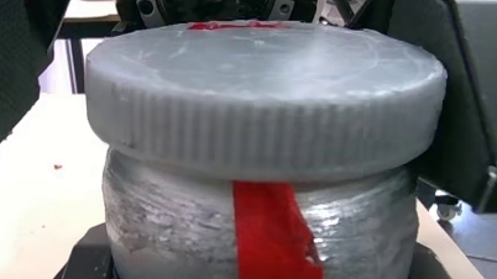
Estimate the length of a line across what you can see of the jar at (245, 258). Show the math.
Physical size ≈ 4.1 cm
Edge pixels: (114, 258), (412, 258)
Apparent size = 412 - 114 = 298 px
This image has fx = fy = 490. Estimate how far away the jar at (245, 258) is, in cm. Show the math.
Depth = focal length * physical size / apparent size = 490 * 4.1 / 298 = 6.7 cm
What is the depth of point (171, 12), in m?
0.130
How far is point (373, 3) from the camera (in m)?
0.112
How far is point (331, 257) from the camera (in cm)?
5.9
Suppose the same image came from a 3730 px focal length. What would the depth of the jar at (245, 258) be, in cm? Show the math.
Depth = focal length * physical size / apparent size = 3730 * 4.1 / 298 = 51.3 cm
